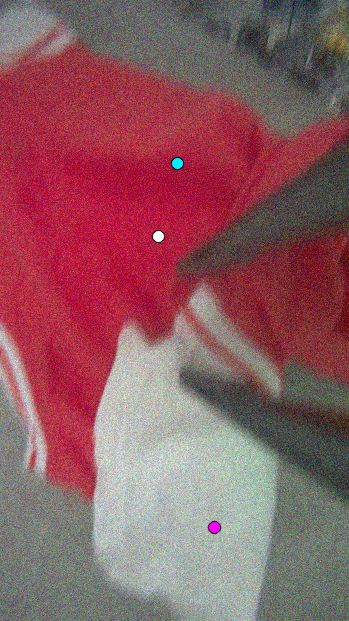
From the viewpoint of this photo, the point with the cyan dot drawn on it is 0.12 m away.
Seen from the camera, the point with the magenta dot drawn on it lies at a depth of 0.10 m.
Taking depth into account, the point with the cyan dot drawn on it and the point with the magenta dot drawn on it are 0.17 m apart.
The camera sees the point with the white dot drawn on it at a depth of 0.13 m.
